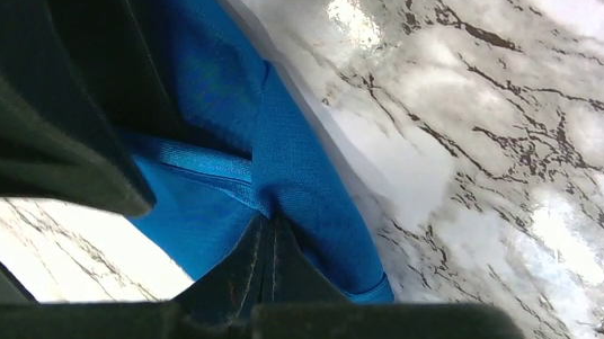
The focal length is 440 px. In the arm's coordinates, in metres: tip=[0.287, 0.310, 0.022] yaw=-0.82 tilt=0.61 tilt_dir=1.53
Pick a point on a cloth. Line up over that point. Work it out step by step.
Cloth: pixel (252, 159)
Spot straight below the gripper: (283, 213)
Error right in the picture ~ -0.004 m
Error up in the picture ~ 0.025 m
Picture right, in the arm's axes = (cos(yaw), sin(yaw)) = (cos(-0.82), sin(-0.82)) = (0.682, -0.731)
Picture up, in the arm's axes = (-sin(yaw), cos(yaw)) = (0.731, 0.682)
Move = error right * picture right + error up * picture up = -0.004 * (0.682, -0.731) + 0.025 * (0.731, 0.682) = (0.016, 0.020) m
Target = tip + move = (0.287, 0.310) + (0.016, 0.020) = (0.303, 0.330) m
Length of the move = sqrt(0.016**2 + 0.020**2) = 0.026 m
Lined up to begin with (within 0.02 m)? 0.026 >= 0.02, so no
